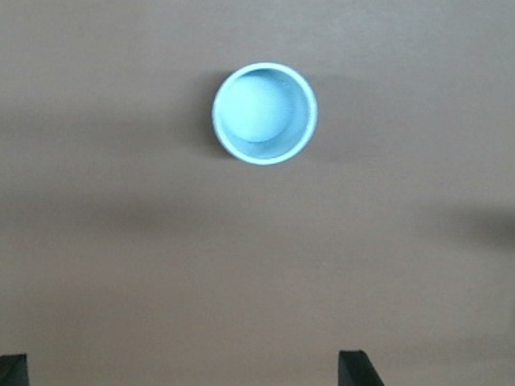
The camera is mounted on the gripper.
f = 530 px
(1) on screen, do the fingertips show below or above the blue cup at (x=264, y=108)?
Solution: below
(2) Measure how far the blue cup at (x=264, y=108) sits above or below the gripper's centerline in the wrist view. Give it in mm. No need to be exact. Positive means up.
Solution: 80
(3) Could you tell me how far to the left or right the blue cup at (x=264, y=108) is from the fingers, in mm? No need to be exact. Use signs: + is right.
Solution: 63
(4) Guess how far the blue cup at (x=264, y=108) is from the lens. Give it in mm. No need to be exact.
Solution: 553
